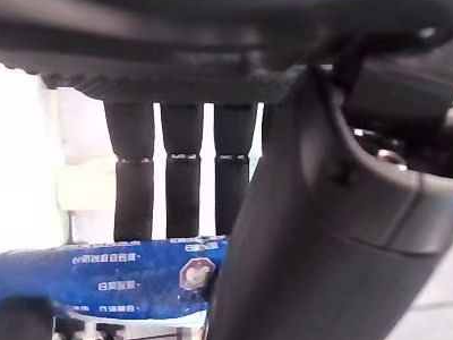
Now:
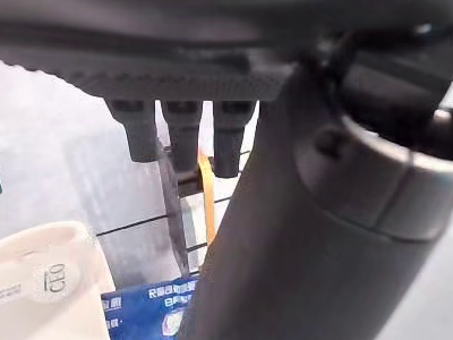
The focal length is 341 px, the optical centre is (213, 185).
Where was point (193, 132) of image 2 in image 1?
on the gripper
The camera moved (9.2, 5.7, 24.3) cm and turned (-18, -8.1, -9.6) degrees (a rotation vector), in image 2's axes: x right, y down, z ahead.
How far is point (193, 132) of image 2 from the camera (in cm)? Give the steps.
In image 1: it moves with the camera, so can't triangulate
Estimated depth ≈ 14.3 cm
